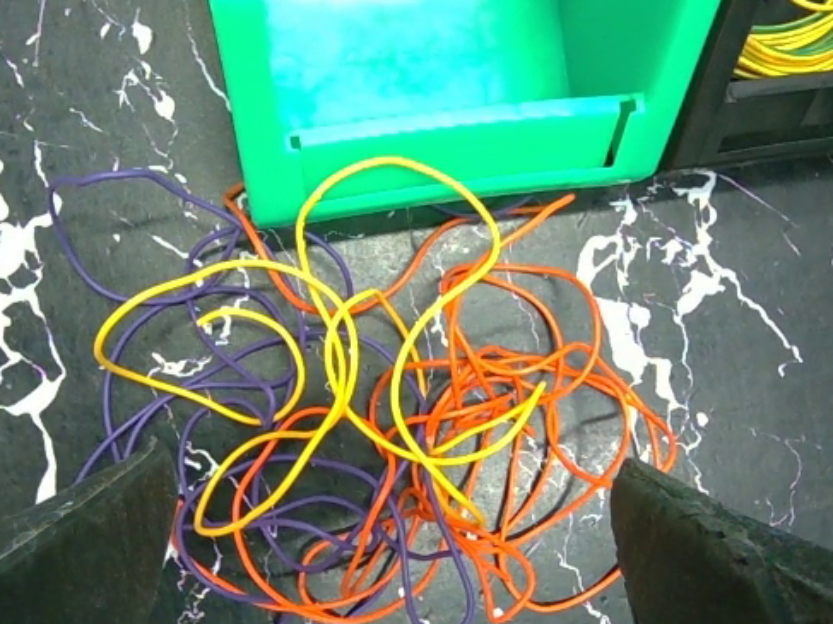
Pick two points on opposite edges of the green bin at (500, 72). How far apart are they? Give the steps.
Real size: about 11.9 cm
Opposite edges: (230, 94), (685, 94)
Size in pixels = 685 - 230 = 455 px
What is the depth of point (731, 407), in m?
0.260
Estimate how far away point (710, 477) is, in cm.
26.0
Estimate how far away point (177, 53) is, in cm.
22.7
